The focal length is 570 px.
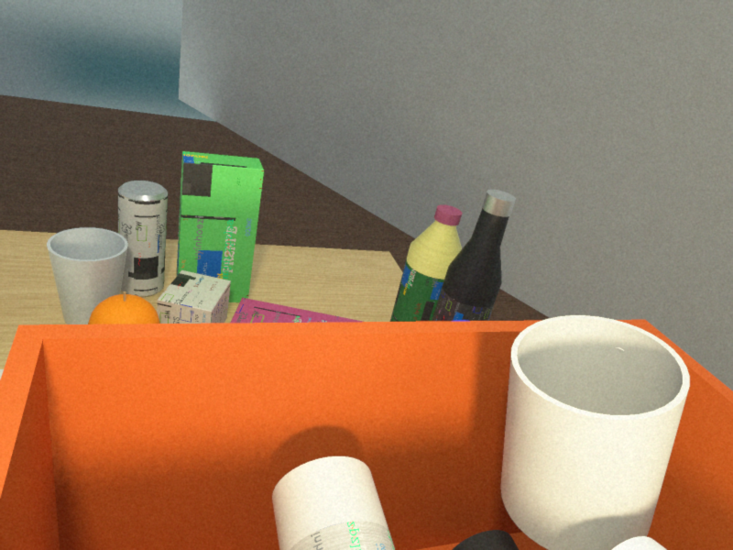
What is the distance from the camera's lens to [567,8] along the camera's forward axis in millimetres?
2444

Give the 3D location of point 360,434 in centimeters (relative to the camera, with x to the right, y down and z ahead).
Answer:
(-0.4, 10.4, 37.1)

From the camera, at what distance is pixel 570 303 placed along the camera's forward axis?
8.900ft

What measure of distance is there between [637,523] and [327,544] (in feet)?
0.53

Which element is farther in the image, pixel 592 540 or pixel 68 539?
pixel 68 539

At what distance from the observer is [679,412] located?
0.886 ft

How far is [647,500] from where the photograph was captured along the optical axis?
29.1cm

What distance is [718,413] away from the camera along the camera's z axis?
1.151 feet

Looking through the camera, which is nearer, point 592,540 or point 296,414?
point 592,540

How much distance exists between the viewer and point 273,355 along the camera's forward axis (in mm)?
316

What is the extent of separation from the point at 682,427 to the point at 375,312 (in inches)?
17.67

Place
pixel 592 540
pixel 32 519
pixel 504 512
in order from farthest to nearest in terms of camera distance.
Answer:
pixel 504 512 → pixel 592 540 → pixel 32 519

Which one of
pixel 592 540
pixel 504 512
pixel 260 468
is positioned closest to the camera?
pixel 592 540

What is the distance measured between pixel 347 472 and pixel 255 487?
0.08 m

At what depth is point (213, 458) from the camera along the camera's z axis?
343 mm

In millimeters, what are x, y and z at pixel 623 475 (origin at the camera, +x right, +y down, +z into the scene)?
(124, 96, 274)

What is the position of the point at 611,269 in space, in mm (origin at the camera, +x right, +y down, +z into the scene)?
(1093, -27, 2537)

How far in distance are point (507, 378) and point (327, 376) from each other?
0.424 ft

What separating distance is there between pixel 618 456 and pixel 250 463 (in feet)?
0.69

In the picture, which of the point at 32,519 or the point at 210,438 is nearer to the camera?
the point at 32,519

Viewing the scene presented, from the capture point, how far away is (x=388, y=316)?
0.77m

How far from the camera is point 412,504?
428 mm

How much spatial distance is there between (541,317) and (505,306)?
18.3 cm
